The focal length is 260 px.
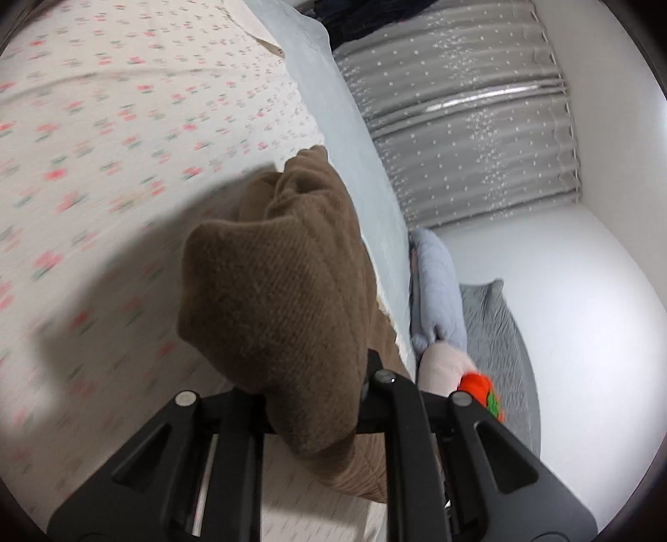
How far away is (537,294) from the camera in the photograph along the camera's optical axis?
148.4cm

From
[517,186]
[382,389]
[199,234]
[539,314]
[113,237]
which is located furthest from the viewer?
[517,186]

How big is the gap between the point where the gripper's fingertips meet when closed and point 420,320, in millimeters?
925

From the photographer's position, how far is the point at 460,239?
2451mm

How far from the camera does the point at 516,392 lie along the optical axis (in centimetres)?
102.3

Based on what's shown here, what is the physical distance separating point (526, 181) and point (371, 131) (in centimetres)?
173.1

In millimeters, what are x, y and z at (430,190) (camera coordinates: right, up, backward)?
(1083, 769, -2352)

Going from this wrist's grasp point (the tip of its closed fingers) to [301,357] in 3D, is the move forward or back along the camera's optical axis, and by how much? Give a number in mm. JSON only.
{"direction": "back", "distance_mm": 68}

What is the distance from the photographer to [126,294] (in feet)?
0.437

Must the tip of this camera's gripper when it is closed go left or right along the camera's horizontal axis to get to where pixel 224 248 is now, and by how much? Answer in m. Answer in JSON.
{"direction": "left", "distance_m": 0.023}

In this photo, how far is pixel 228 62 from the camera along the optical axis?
25.9cm

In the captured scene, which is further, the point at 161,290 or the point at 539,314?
the point at 539,314

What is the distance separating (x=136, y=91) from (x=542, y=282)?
240.7 cm

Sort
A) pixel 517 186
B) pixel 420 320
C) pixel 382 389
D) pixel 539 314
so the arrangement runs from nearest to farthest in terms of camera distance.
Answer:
pixel 382 389 < pixel 420 320 < pixel 539 314 < pixel 517 186

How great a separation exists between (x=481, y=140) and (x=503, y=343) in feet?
5.973

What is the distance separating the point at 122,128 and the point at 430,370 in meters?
1.030

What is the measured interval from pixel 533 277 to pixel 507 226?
0.813m

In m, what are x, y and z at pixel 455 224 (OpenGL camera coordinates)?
(1.432, 0.463, -2.481)

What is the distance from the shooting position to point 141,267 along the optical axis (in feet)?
0.484

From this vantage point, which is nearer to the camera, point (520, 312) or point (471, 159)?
point (520, 312)

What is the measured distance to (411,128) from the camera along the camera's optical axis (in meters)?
2.016

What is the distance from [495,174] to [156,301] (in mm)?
2805

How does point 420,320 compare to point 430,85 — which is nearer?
point 420,320

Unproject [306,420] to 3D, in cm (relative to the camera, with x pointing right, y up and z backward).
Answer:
(-0.4, -4.3, -6.3)

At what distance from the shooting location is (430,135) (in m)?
2.007

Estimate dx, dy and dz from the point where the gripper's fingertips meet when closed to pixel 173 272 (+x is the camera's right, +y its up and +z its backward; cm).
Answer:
(-11.3, 3.1, -4.1)

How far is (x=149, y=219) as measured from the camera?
0.159 metres
